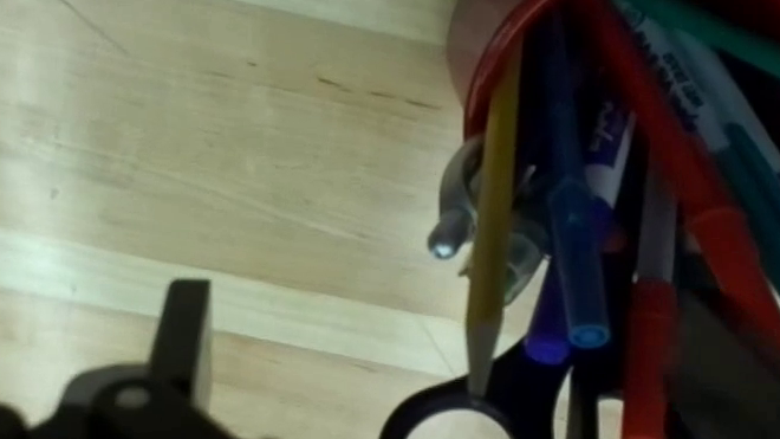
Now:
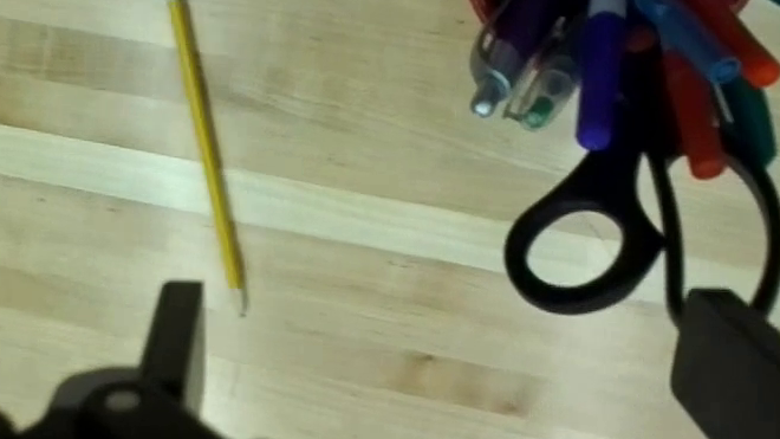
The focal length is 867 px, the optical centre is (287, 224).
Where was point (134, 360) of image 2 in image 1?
out of view
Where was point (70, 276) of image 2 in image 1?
out of view
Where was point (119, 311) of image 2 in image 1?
out of view
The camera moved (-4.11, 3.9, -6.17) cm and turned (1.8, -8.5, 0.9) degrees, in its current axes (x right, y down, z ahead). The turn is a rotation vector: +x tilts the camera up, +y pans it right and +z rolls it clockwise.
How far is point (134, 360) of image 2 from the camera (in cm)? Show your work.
Match in image 1: out of view, so can't triangulate
Depth by eye ≈ 47.3 cm
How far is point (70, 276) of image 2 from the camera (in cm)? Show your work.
Match in image 1: out of view, so can't triangulate
Depth by eye ≈ 45.6 cm
